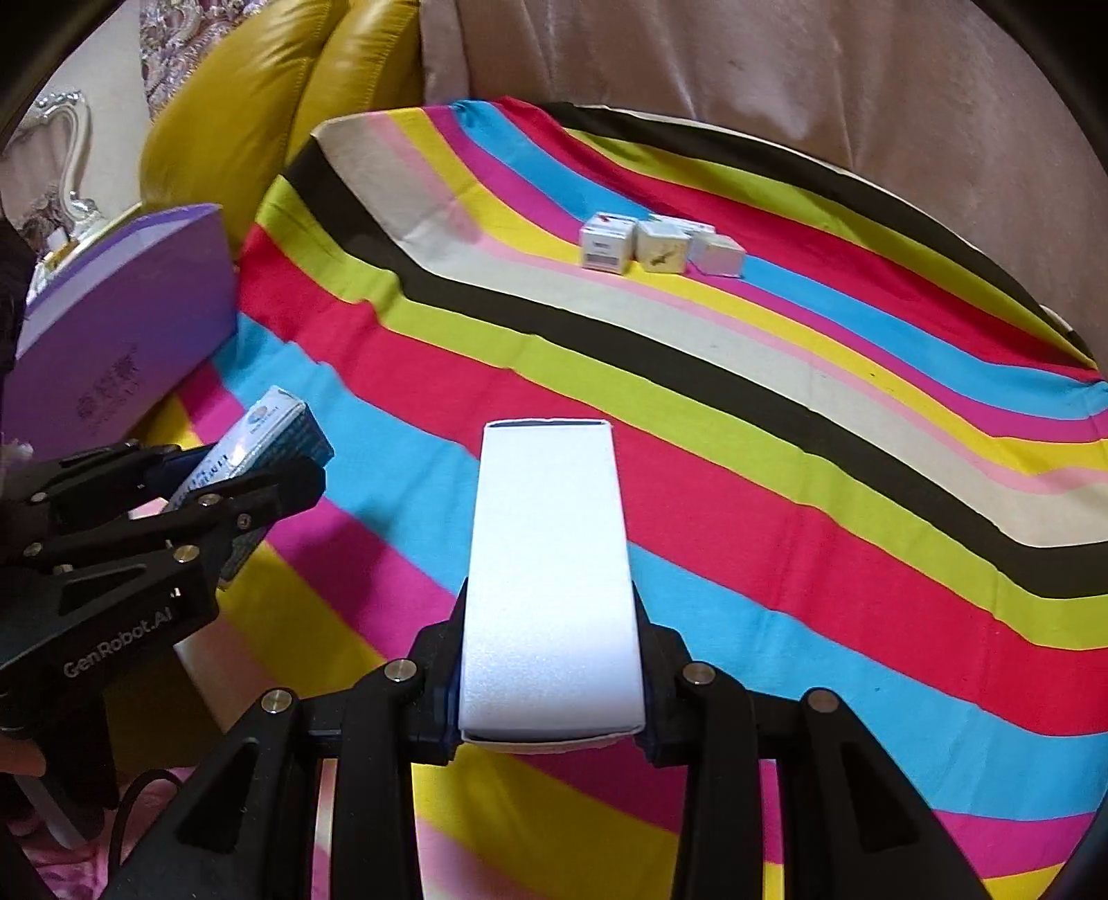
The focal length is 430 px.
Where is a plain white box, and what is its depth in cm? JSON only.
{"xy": [552, 667], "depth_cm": 7.6}
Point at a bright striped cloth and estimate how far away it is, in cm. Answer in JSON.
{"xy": [859, 439], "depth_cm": 23.4}
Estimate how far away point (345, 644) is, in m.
0.16
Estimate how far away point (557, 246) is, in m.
0.39
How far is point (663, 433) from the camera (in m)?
0.23
